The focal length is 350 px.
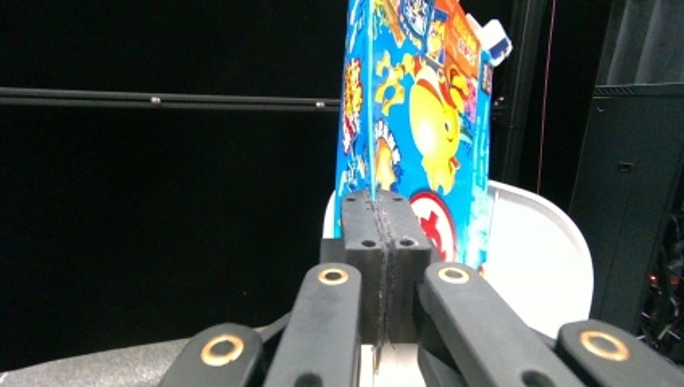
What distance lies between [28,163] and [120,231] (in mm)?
296

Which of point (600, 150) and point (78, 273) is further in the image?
point (600, 150)

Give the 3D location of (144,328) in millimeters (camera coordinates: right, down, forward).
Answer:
(-652, 448, 1154)

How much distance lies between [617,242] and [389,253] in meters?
1.686

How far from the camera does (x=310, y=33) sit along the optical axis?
3.403ft

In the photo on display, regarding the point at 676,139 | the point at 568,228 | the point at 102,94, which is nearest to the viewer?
the point at 568,228

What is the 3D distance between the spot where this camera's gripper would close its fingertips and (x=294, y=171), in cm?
101.1

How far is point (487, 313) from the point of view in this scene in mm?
62

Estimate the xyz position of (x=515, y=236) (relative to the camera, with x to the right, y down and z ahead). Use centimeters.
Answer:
(9.3, 2.3, 18.7)

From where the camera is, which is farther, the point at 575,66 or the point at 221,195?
the point at 575,66

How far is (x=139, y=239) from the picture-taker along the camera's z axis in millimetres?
1076

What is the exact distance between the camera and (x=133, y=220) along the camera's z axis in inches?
41.70

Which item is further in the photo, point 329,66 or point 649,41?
point 649,41

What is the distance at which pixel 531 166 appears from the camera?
1521 mm

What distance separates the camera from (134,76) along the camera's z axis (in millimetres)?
968

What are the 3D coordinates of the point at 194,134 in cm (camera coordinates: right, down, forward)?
(-43.1, -17.2, 102.7)

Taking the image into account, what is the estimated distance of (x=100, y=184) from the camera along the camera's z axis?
1.019 m

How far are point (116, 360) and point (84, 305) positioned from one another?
237 millimetres

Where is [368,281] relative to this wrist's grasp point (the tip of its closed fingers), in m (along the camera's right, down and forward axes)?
(-0.002, 0.015, -0.028)

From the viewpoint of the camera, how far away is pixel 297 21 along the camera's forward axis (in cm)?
102.2

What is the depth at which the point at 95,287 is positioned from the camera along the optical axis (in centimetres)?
108.9

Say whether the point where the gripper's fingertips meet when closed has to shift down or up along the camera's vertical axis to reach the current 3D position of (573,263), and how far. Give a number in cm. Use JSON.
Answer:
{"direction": "down", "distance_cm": 2.8}

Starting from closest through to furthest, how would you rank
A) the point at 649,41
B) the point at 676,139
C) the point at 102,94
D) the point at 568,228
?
the point at 568,228, the point at 102,94, the point at 676,139, the point at 649,41

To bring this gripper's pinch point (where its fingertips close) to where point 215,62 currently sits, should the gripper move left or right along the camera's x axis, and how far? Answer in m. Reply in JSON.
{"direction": "left", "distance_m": 0.369}

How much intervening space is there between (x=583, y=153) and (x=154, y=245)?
1.658 m

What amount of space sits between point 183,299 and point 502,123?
143.6 cm

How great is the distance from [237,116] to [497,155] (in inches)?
44.25
